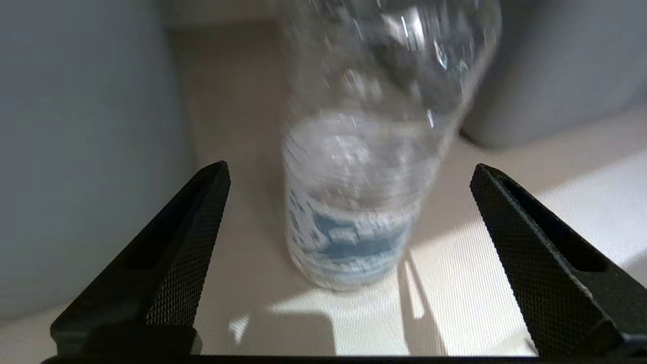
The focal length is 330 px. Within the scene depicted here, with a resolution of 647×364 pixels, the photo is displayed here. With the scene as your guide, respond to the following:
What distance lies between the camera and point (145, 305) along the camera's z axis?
69mm

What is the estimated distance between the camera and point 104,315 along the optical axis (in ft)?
0.222

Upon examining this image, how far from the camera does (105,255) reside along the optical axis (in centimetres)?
18.7

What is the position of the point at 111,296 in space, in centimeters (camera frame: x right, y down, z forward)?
(-4.6, 2.4, 7.2)

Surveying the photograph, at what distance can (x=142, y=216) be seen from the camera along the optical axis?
0.183 m

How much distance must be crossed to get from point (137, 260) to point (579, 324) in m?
0.106

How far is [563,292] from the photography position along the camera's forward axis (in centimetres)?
7.9

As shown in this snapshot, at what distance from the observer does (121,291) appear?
0.239ft

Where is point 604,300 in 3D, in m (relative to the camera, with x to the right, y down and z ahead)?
(0.061, 0.025, 0.071)

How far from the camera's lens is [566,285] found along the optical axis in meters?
0.078

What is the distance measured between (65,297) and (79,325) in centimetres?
16.7

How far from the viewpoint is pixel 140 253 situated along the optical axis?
8.4cm

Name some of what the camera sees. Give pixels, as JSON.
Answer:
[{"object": "bottle", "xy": [361, 192]}]
